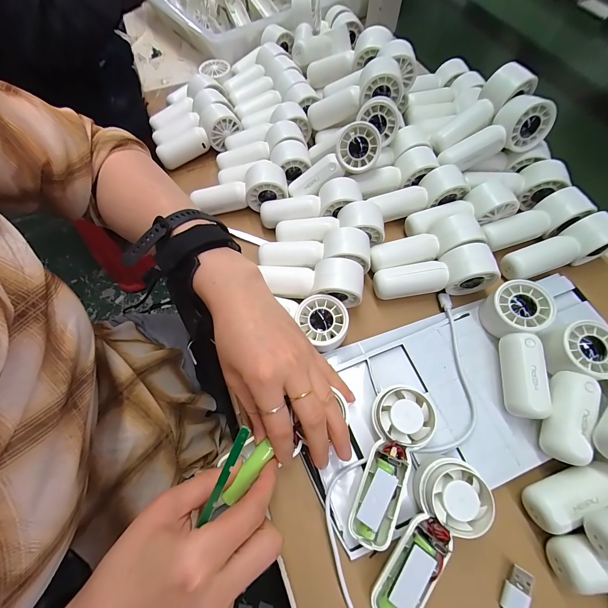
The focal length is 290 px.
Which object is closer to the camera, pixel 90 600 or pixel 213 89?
pixel 90 600

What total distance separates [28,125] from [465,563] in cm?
44.9

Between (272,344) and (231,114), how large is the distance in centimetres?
33.1

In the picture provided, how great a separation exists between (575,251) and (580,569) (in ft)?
0.852

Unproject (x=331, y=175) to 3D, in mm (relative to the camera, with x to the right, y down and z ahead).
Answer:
(30, -138, 315)

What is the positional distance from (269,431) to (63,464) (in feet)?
0.424

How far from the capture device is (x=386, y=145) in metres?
0.340

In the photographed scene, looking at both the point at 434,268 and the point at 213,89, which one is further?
the point at 213,89

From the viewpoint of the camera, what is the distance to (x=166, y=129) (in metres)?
0.388

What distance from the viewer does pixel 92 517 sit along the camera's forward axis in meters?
0.249

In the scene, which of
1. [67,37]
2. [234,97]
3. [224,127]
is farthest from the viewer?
[67,37]

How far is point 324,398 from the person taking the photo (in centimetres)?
20.7

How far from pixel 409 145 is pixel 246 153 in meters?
0.192

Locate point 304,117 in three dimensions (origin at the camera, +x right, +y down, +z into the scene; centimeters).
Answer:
(0.0, -23.6, 37.0)

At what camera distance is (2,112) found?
201mm

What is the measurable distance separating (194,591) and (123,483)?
170 millimetres

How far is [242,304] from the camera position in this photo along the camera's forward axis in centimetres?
22.0

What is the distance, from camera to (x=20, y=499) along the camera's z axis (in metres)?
0.157

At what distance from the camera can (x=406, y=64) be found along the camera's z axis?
0.340 meters

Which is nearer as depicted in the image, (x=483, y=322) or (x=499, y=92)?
(x=483, y=322)

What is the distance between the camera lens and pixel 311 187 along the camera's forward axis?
325mm

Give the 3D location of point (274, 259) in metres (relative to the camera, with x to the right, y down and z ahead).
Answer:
(-0.029, -0.044, 0.292)

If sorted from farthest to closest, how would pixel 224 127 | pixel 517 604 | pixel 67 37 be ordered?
1. pixel 67 37
2. pixel 224 127
3. pixel 517 604
